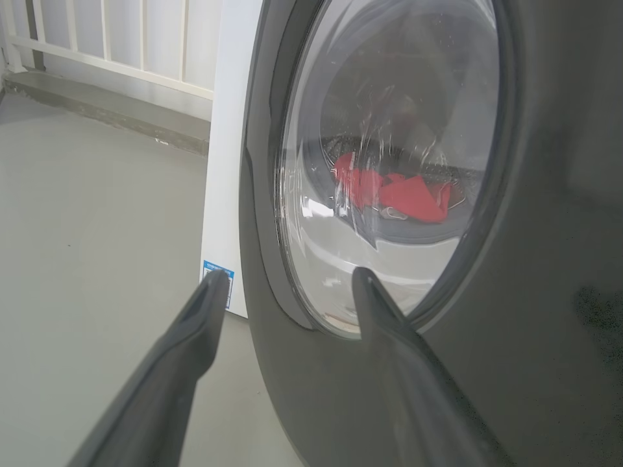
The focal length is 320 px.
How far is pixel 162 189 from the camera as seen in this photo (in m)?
1.055

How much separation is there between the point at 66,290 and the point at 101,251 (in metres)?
0.143

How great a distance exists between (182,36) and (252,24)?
950 millimetres

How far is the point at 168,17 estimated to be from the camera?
1110 millimetres

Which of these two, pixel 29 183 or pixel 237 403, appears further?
pixel 29 183

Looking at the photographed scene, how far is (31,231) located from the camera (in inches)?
29.77

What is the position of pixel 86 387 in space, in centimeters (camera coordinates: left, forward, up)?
(37.6, 49.9, -26.0)

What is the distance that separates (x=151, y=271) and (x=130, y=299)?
0.097 m

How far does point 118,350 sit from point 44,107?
148.3cm

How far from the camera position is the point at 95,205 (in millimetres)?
902

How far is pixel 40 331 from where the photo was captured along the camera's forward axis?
1.825ft

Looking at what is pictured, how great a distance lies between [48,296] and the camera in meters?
0.619

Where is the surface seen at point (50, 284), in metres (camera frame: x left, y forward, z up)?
(0.572, 0.646, -0.113)

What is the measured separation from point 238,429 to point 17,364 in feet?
1.302

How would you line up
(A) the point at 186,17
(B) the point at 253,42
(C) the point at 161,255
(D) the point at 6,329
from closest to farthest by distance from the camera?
(B) the point at 253,42, (D) the point at 6,329, (C) the point at 161,255, (A) the point at 186,17

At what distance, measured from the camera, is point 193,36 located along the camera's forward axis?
3.715 feet

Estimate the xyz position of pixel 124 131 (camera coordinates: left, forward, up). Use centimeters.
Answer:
(85.3, 136.3, 46.3)

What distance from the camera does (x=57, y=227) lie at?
0.791 meters

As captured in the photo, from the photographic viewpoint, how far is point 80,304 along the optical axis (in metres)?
0.626

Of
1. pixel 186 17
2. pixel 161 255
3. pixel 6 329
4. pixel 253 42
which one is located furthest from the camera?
pixel 186 17

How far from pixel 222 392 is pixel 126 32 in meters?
1.390

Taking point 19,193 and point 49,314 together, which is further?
point 19,193
